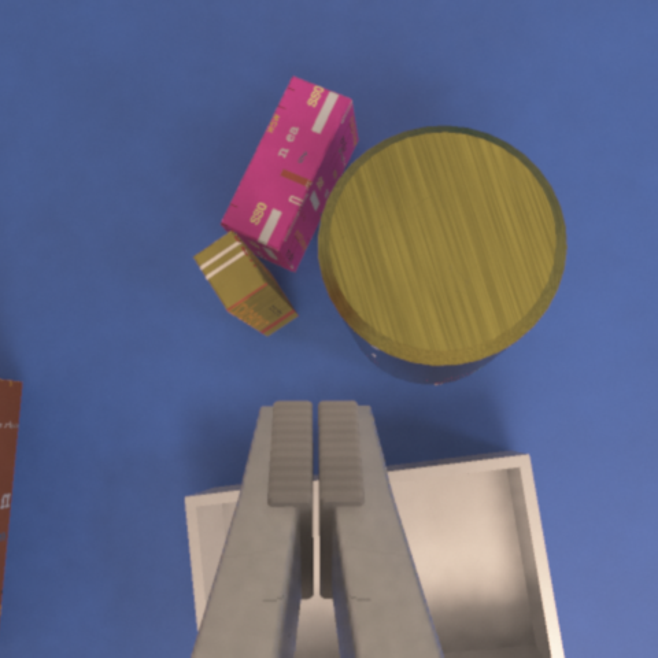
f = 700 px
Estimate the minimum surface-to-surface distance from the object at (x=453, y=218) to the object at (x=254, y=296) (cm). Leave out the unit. 2.2
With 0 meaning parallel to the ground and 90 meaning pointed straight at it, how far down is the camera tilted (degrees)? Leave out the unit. 80
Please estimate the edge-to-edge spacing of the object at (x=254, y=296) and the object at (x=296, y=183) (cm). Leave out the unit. 0.5
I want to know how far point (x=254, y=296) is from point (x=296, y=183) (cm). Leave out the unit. 5.9
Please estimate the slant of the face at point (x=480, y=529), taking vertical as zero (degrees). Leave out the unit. 90
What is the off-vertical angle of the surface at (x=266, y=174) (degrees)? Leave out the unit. 90
